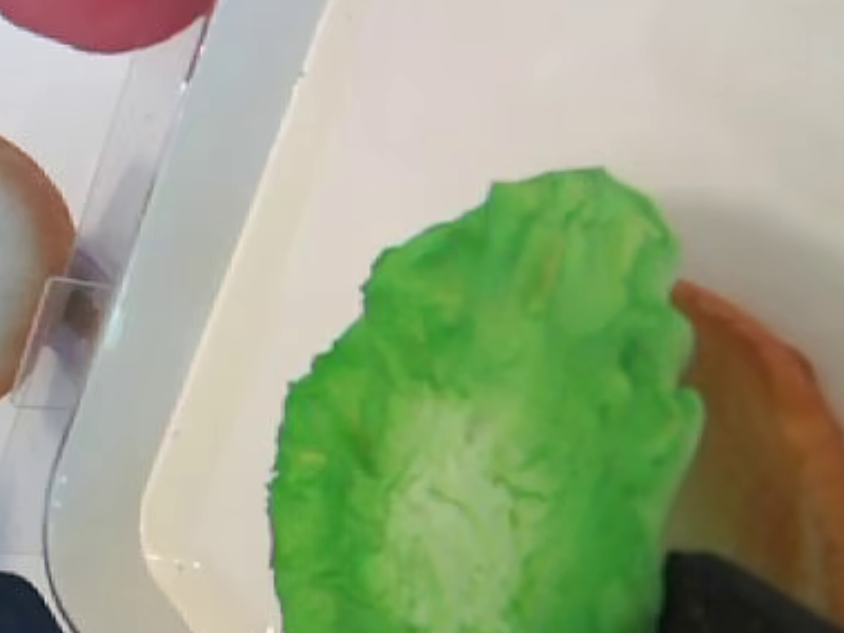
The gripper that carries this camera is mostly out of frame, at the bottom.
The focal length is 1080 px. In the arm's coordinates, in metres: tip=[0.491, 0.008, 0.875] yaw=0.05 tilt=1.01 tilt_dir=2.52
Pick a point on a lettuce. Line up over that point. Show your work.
Lettuce: at (482, 547)
Going straight down, the gripper lands at: (406, 622)
Gap right in the image: about 0.011 m
Gap up in the image: about 0.009 m
Image right, in the arm's axes = (cos(yaw), sin(yaw)) = (cos(0.05), sin(0.05)) = (0.999, 0.050)
Image up, in the arm's axes = (-sin(yaw), cos(yaw)) = (-0.050, 0.999)
Move = gap right * image right + gap up * image up = 0.011 * (0.999, 0.050) + 0.009 * (-0.050, 0.999) = (0.011, 0.010) m
New position = tip + move = (0.491, 0.008) + (0.011, 0.010) = (0.502, 0.018) m
Length of the move = sqrt(0.011^2 + 0.010^2) = 0.015 m
Already lined up (within 0.02 m)? 0.015 < 0.02, so yes
